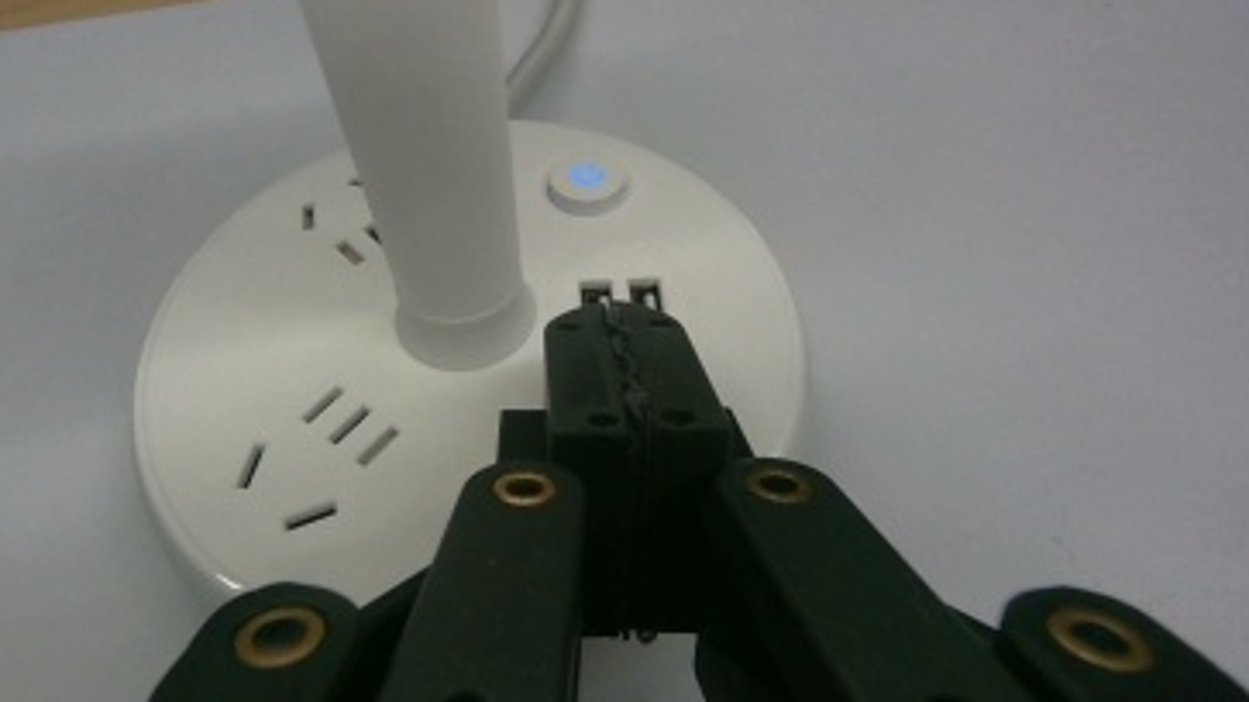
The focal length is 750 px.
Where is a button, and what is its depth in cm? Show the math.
Pixel: (583, 180)
Opposite edges: (548, 184), (627, 184)
Apparent size = 627 - 548 = 79 px
True size ~ 1.6 cm
Distance from the camera = focal length * true size / apparent size = 750 * 1.6 / 79 = 15.2 cm
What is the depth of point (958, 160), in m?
0.195
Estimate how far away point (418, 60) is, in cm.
8.3
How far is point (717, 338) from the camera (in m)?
0.127
